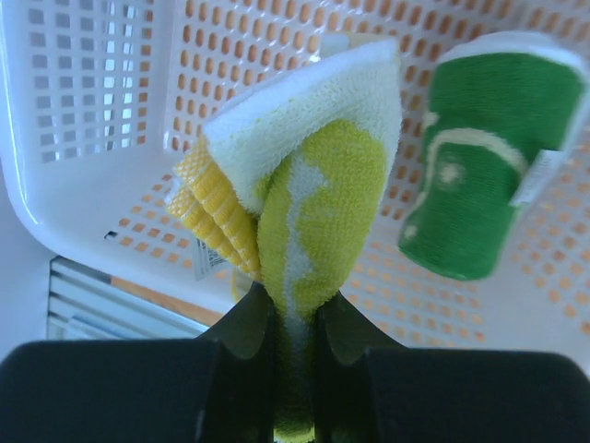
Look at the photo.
In three-dimensional space, how far apart are the green towel near (488, 167) and the basket near (93, 112)? (in inches) Tell me briefly.

It's about 9.8 inches.

camera distance: the surface at (16, 240) less than the lime towel near (313, 212)? True or false?

false

Work out how far the basket near (93, 112) is from the camera's viewpoint. (in inches) Tell me briefly.

Roughly 9.5 inches.

What is the depth value of the green towel near (488, 167)? (in inches) Tell me briefly.

About 7.4 inches from the camera.

Quick one: depth of the surface at (336, 28)? (in inches) Tell me briefly.

Estimated at 9.2 inches.

Depth check: which is nearer the camera, the surface at (20, 70) or the surface at (527, 209)? Tell me briefly.

Closer: the surface at (20, 70)

Please estimate how far the surface at (527, 209) lies from the lime towel near (313, 212). (in inches) Tell me briefly.

Just about 8.9 inches.

Which is the more faraway one, the surface at (41, 331) or the surface at (460, 251)? Tell me briefly.

Farther: the surface at (41, 331)

